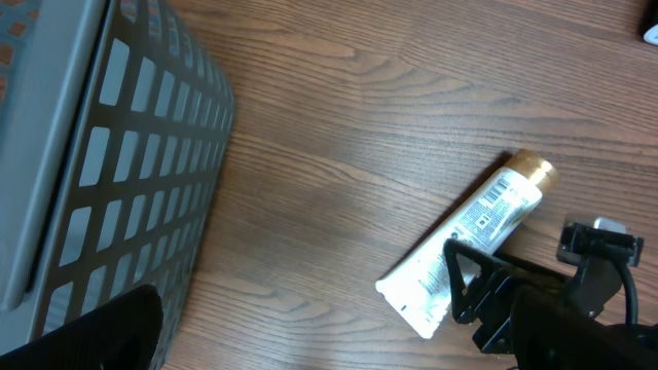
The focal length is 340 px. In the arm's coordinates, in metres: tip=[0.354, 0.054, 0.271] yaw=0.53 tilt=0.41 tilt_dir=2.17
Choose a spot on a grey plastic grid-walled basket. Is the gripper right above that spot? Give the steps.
Grey plastic grid-walled basket: pixel (126, 162)
Where the gripper would land: (336, 205)
Gap right in the image: about -0.104 m
Gap up in the image: about 0.041 m
Image right, in the arm's axes = (cos(yaw), sin(yaw)) = (cos(0.53), sin(0.53)) = (0.863, 0.506)
Image up, in the arm's axes = (-sin(yaw), cos(yaw)) = (-0.506, 0.863)
Move = gap right * image right + gap up * image up = -0.104 * (0.863, 0.506) + 0.041 * (-0.506, 0.863) = (-0.110, -0.017) m
Goal = tip + move = (0.354, 0.054) + (-0.110, -0.017) = (0.244, 0.037) m
Distance to move = sqrt((-0.110)^2 + (-0.017)^2) = 0.111 m
Lined up (within 0.02 m)? 0.111 >= 0.02, so no
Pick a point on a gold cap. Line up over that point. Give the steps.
Gold cap: pixel (526, 162)
Where the gripper would land: (336, 205)
Gap right in the image: about 0.188 m
Gap up in the image: about 0.048 m
Image right, in the arm's axes = (cos(yaw), sin(yaw)) = (cos(0.53), sin(0.53)) = (0.863, 0.506)
Image up, in the arm's axes = (-sin(yaw), cos(yaw)) = (-0.506, 0.863)
Move = gap right * image right + gap up * image up = 0.188 * (0.863, 0.506) + 0.048 * (-0.506, 0.863) = (0.138, 0.137) m
Goal = tip + move = (0.354, 0.054) + (0.138, 0.137) = (0.492, 0.191) m
Distance to move = sqrt(0.138^2 + 0.137^2) = 0.194 m
Lined up already (within 0.02 m)? 0.194 >= 0.02, so no
